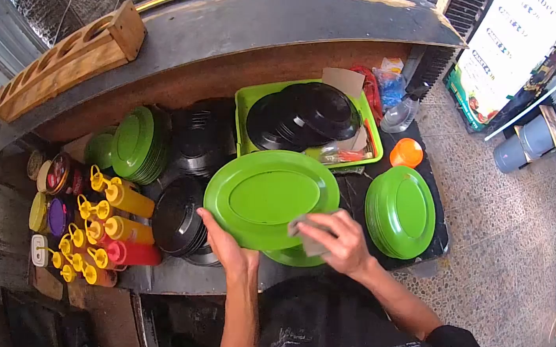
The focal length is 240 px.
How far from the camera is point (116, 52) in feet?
1.235

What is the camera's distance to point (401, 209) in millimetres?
545

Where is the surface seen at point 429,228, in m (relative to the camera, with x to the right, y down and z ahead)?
(0.401, 0.145, 0.537)

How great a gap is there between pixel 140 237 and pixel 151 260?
9.7 cm

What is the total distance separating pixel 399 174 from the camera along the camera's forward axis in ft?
1.961

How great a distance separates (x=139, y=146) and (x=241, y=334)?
0.569 meters

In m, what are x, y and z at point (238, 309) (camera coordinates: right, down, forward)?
(-0.069, 0.233, 0.364)

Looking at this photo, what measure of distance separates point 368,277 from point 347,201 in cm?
28.5

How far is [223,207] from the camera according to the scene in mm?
399

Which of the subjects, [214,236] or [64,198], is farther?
[64,198]

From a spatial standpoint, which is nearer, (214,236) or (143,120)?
(214,236)

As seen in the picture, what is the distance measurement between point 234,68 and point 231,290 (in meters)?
0.552

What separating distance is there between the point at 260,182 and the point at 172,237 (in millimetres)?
333

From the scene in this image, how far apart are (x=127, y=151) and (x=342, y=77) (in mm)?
805

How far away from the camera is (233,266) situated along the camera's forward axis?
36.4 centimetres

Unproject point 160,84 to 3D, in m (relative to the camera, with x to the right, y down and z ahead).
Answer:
(-0.363, -0.276, 0.648)

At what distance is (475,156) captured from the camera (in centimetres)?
144.6

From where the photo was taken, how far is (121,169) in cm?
61.7

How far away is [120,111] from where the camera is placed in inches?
26.36

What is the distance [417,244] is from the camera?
524mm
